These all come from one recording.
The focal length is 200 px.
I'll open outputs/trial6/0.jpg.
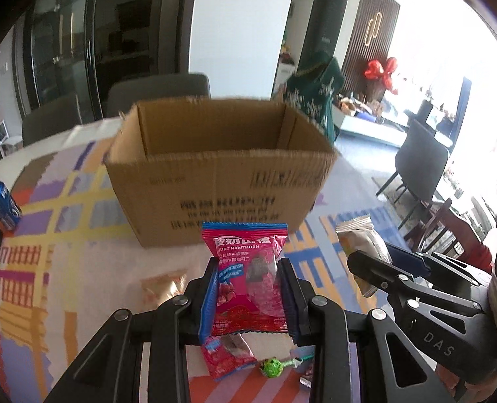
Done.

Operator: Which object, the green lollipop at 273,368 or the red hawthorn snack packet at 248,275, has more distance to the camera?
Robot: The green lollipop.
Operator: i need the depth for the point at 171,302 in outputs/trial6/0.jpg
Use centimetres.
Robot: ~7.2 cm.
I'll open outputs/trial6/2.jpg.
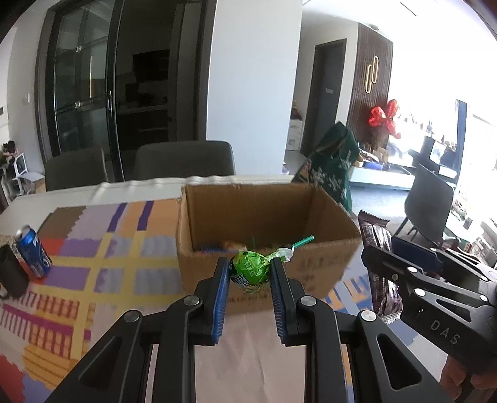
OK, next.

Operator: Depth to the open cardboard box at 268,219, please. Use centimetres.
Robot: ~35.8 cm.
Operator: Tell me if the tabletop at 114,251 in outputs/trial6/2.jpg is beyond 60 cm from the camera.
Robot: No.
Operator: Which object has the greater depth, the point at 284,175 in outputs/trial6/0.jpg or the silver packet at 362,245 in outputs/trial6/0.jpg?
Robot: The point at 284,175 in outputs/trial6/0.jpg.
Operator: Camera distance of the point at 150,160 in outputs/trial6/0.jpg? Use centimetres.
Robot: ~14.7 cm.
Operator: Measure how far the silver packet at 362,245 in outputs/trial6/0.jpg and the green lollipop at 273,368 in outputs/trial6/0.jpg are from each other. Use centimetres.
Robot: ~14.9 cm.
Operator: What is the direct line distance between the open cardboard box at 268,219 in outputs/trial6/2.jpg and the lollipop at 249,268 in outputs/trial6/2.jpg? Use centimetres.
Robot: ~25.6 cm.
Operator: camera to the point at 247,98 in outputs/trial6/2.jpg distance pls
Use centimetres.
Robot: ~123.3 cm.
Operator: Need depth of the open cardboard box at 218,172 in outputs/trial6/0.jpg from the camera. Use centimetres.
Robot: ~17.3 cm.
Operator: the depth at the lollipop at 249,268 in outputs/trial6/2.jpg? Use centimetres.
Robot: ~10.4 cm.
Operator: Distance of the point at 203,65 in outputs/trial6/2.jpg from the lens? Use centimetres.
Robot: ~104.7 cm.
